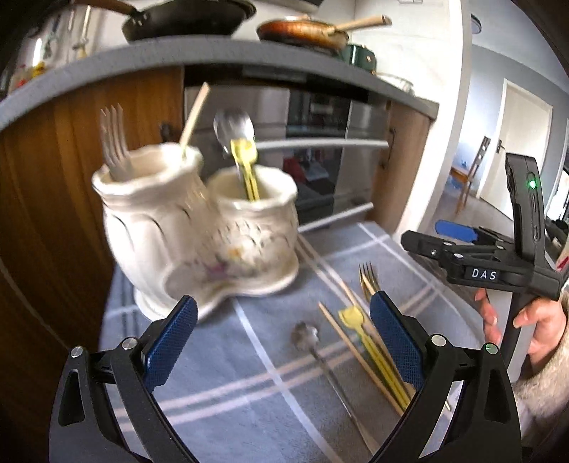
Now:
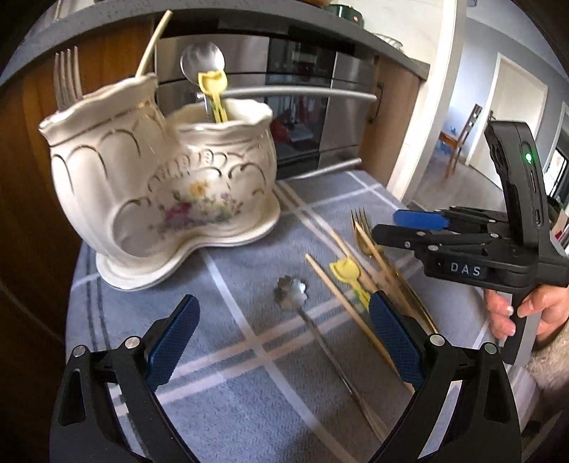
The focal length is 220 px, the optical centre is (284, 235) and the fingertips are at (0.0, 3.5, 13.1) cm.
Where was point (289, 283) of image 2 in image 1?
[304, 327]
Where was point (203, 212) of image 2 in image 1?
[237, 270]
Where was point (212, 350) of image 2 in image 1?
[239, 378]
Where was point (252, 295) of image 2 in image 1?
[273, 335]
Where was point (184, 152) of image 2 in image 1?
[225, 223]
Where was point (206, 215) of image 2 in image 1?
[239, 272]
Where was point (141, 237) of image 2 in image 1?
[186, 287]
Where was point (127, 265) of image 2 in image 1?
[169, 306]
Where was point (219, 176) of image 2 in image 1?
[253, 245]
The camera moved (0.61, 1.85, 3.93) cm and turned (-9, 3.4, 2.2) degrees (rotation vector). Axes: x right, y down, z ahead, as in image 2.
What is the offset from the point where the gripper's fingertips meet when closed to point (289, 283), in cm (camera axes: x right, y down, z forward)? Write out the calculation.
In image 1: (304, 327)
Lens distortion: small
Without the rotation = (304, 327) rotated by (9, -3.4, -2.2) degrees = (293, 288)
Shift in y = 288 - 283 = 5 px, too small to triangulate
Depth ≈ 17.9 cm
Right of the camera = (x - centre x) · depth / focal length = (289 - 284) · 17.9 / 220 = 0.4 cm
Down from the camera = (y - centre y) · depth / focal length = (283 - 235) · 17.9 / 220 = 3.9 cm
From the fingertips = (right, down, depth) - fingertips = (0.4, 3.9, 17.9) - (0.0, 3.5, 13.1) = (0.4, 0.4, 4.8) cm
Would the fingertips close on that exact spot? no
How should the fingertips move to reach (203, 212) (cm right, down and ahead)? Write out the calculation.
In image 1: (237, 270)
Lens distortion: too large to triangulate
Depth ≈ 14.7 cm
Right of the camera ≈ -5.8 cm
Down from the camera ≈ -1.6 cm
From the fingertips = (right, down, depth) - fingertips = (-5.8, -1.6, 14.7) - (0.0, 3.5, 13.1) = (-5.8, -5.1, 1.6) cm
Would the fingertips close on that exact spot? no
